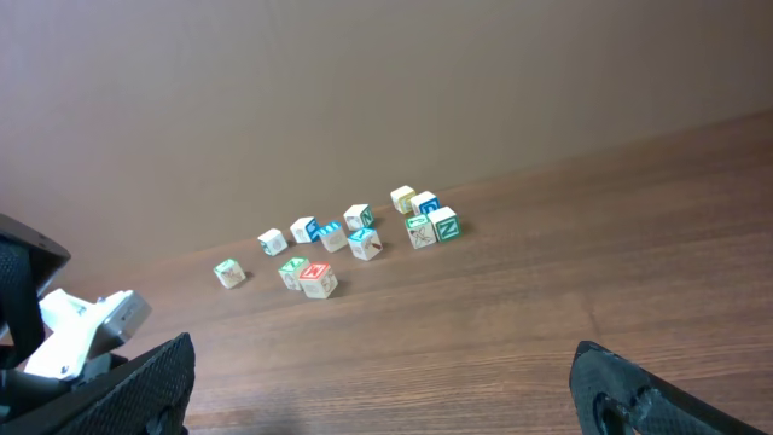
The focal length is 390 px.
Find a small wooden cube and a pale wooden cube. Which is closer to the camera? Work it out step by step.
Small wooden cube: pixel (318, 278), depth ≈ 45.3 cm
Pale wooden cube: pixel (364, 241), depth ≈ 49.8 cm
Depths: 45.3 < 49.8
Closer: small wooden cube
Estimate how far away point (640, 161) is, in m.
0.500
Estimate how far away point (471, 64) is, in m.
0.537
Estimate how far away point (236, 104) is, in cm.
60.6
